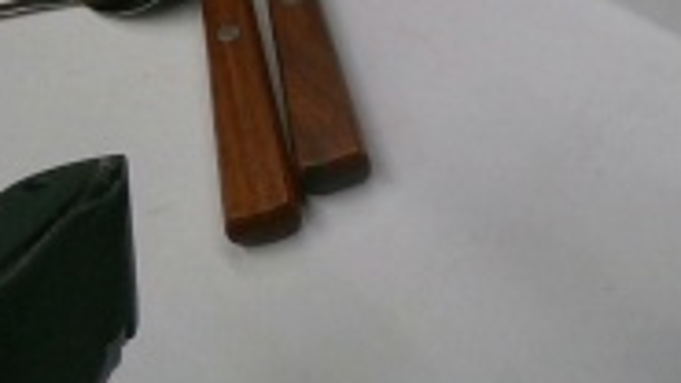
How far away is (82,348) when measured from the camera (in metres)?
0.081

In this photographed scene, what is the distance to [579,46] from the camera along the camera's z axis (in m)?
0.195

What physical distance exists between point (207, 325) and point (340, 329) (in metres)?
0.027

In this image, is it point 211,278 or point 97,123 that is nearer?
point 211,278

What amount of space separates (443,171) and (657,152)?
4.7 cm

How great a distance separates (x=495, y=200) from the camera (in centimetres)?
17.1

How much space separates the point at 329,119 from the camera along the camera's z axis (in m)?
0.181

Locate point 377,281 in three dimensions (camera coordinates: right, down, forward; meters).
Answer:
(0.008, 0.018, 0.165)

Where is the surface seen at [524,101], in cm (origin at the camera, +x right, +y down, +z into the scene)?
(4.4, -2.2, 18.7)

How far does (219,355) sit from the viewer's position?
162 mm

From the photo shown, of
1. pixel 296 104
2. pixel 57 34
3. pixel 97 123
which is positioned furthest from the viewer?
pixel 57 34

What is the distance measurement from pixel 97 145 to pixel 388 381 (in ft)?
0.328

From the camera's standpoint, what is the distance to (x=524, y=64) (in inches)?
7.67

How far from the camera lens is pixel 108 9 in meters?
0.236

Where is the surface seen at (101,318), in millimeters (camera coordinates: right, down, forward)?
(-24, 13, 84)

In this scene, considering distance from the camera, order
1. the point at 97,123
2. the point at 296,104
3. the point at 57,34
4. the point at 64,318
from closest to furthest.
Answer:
the point at 64,318, the point at 296,104, the point at 97,123, the point at 57,34

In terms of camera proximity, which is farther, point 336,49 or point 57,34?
point 57,34

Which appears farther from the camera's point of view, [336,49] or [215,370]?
[336,49]

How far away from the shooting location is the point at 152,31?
230 mm

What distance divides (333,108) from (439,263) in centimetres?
4.4

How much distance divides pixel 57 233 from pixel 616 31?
159mm

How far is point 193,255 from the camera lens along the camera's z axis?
178 millimetres

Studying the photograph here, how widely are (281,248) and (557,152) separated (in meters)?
0.064
